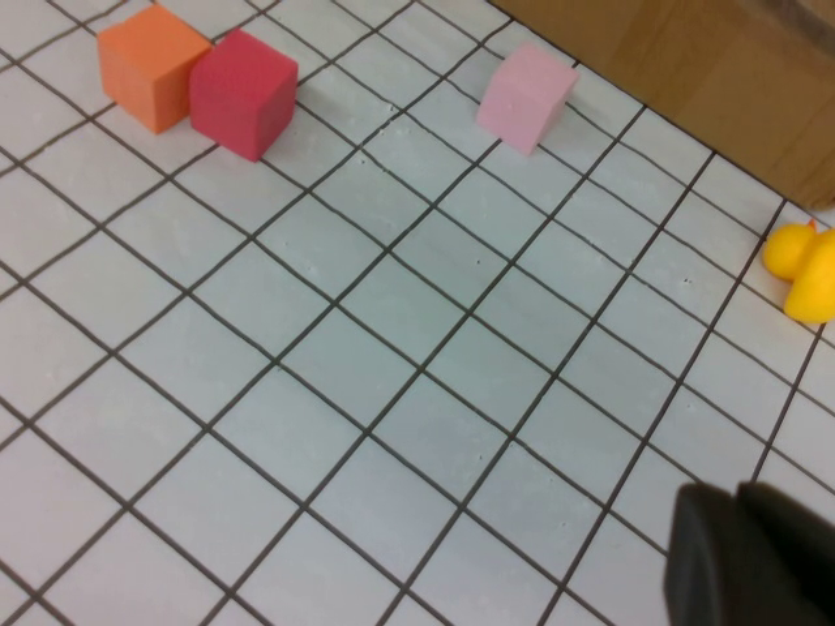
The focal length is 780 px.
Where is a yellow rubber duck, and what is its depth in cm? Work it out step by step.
Location: (799, 254)
Edge pixels: (799, 224), (799, 321)
Span in the image = 321 - 224 = 97 px
True span ≈ 4.8 cm
Distance = focal length · true span / span in the image = 780 · 4.8 / 97 = 38.6 cm
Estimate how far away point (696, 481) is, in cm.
34.1
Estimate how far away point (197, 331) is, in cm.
31.0
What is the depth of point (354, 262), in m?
0.34
